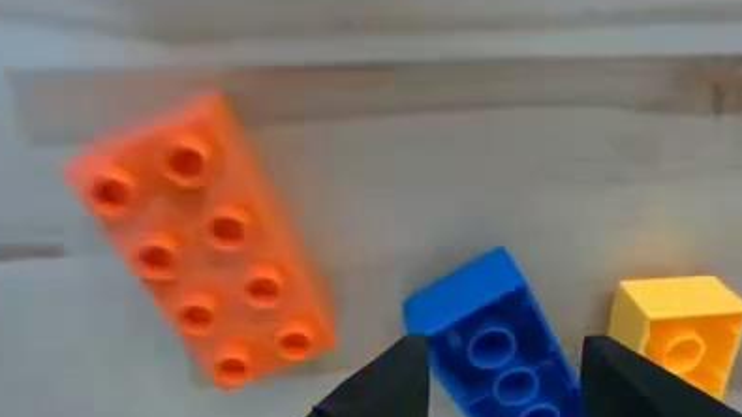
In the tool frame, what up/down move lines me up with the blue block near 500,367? down by 0.8 inches
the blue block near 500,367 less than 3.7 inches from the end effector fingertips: yep
